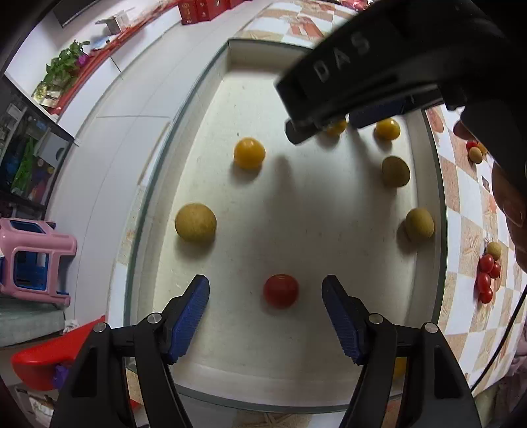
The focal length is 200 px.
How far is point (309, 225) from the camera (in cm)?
13.7
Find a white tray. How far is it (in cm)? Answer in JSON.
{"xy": [317, 213], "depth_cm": 13.9}
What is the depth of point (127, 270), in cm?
9.6
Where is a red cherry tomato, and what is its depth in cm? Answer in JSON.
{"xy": [280, 288], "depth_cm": 11.9}
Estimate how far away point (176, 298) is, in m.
0.090
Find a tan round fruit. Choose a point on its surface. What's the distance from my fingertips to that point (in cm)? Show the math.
Where the fingertips would meet: at (265, 277), depth ≈ 13.1 cm
Tan round fruit: at (194, 222), depth ≈ 11.2 cm
Forward = object depth - fingertip depth = 11.2 - 13.1 = -1.9 cm
Right of the fingertips ≈ -4.1 cm
Down from the fingertips ≈ -3.6 cm
Distance = sqrt(forward^2 + right^2 + down^2) = sqrt((-1.9)^2 + (-4.1)^2 + (-3.6)^2) = 5.8 cm
